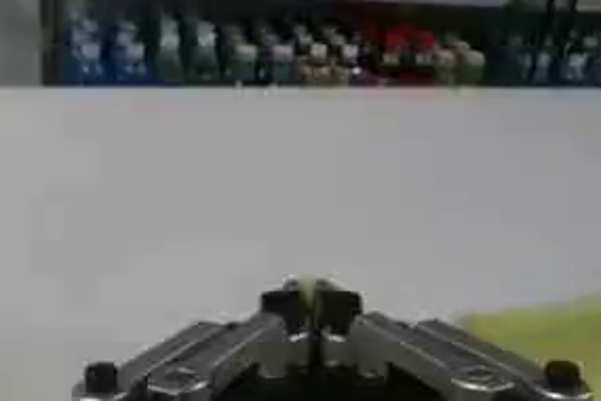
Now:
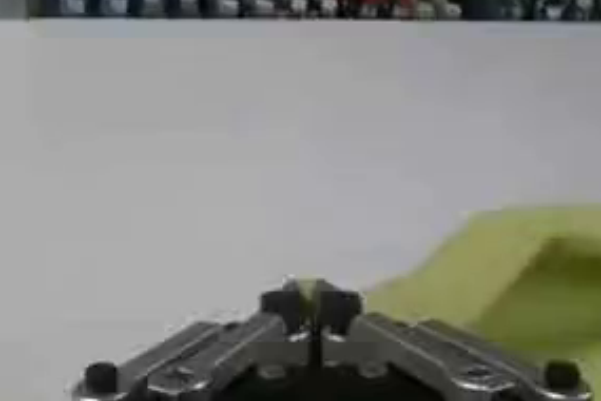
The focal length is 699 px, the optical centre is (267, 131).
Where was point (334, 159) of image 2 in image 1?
[405, 268]
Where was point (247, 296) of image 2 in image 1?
out of view
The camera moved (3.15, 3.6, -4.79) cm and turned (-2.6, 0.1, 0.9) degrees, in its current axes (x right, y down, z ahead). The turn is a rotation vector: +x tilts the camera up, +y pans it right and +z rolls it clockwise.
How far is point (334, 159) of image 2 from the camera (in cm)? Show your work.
In image 1: (405, 268)
Lens distortion: small
With the camera's turn undone = (405, 268) rotated by (2.6, -0.1, -0.9) degrees = (405, 233)
Disparity in y = 233 - 159 = 74 px
Pixels from centre = 233 - 131 = 102 px
Depth = (focal length × move down - pixels from centre × move ahead) / disparity = (699 × 3.6 - 102 × (-4.79)) / 74 = (2516.4 - (-488.58)) / 74 = 3004.98 / 74 = 40.6 cm
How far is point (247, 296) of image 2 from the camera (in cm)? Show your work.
In image 1: out of view, so can't triangulate
Depth ≈ 29.0 cm
